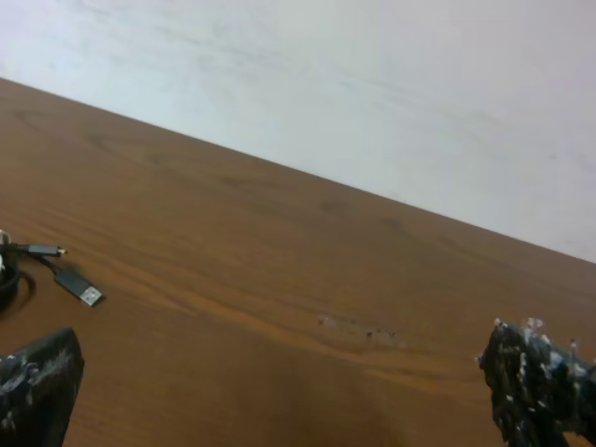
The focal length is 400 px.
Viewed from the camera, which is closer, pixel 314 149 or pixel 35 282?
pixel 35 282

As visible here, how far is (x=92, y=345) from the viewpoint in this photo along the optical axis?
27.2 centimetres

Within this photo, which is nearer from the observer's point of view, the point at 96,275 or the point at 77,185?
the point at 96,275

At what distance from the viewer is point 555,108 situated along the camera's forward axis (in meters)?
0.540

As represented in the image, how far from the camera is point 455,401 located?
32.4cm

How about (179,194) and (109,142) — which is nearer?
(179,194)

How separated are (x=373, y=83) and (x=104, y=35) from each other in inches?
15.51

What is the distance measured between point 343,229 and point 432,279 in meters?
0.119

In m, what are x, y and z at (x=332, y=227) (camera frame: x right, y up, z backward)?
(0.041, -0.005, -0.501)

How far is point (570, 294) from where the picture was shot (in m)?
0.524

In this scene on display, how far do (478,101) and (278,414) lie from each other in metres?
0.475

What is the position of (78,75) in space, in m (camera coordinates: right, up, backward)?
(-0.341, 0.231, -0.603)

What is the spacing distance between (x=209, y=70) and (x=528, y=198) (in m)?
0.498

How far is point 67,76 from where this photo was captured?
1.989ft

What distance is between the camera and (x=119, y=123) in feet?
1.943

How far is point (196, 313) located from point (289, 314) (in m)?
0.081

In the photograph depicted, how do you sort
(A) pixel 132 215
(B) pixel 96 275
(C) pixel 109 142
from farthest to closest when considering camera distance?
(C) pixel 109 142 > (A) pixel 132 215 > (B) pixel 96 275

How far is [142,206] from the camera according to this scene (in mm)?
428

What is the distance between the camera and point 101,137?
1.760 ft

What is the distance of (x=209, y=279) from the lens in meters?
0.361

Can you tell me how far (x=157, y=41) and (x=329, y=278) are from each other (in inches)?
16.63

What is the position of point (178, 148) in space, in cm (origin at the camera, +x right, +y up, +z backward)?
(-17.3, 10.8, -57.2)

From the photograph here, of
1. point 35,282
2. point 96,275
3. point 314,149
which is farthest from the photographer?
point 314,149
